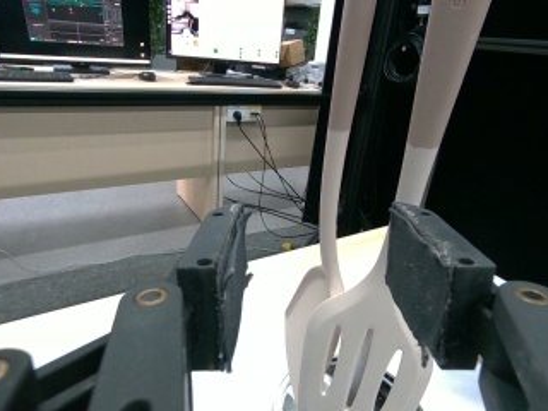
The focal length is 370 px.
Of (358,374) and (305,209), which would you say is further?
(305,209)

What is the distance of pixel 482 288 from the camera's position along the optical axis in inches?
2.83

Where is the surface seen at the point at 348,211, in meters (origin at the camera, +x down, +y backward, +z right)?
(0.027, -1.665, 0.336)

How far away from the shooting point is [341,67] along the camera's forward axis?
0.656 ft

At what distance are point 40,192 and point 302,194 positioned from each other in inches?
47.06

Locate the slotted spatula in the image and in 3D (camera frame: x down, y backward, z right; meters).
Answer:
(370, 334), at (0.078, -0.222, 0.058)

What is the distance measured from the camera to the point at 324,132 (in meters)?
1.572

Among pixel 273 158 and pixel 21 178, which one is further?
pixel 273 158

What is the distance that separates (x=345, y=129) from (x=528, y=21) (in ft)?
3.894

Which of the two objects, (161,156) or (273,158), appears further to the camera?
(273,158)

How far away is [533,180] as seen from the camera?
3.558 feet

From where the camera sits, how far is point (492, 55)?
113.4 cm

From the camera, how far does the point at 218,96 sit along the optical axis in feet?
3.832

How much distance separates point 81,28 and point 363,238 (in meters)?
1.631

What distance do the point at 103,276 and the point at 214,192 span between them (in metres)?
0.632

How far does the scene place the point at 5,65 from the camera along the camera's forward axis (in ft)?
5.256

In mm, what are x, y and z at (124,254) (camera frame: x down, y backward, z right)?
(229, -1766, -701)

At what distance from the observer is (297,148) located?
1967 mm
